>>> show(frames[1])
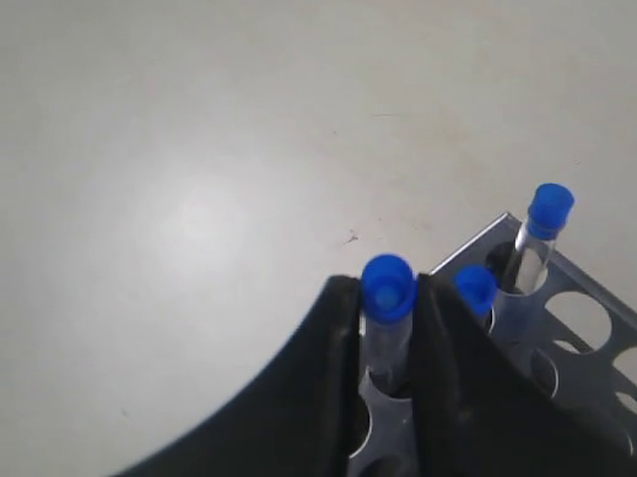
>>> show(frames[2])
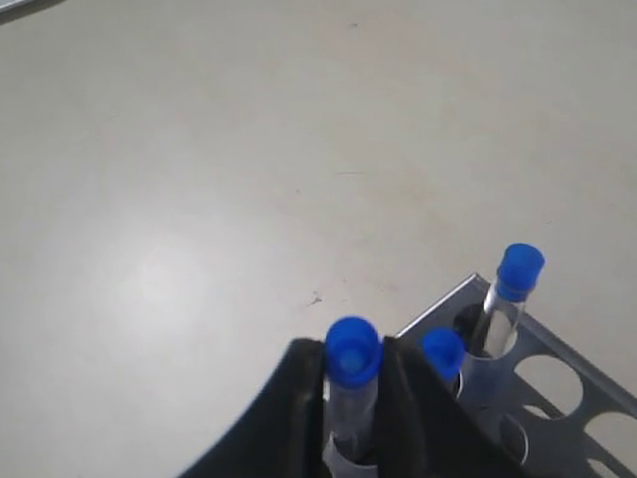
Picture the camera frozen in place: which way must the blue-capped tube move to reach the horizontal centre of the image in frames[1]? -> left
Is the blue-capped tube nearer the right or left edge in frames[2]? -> right
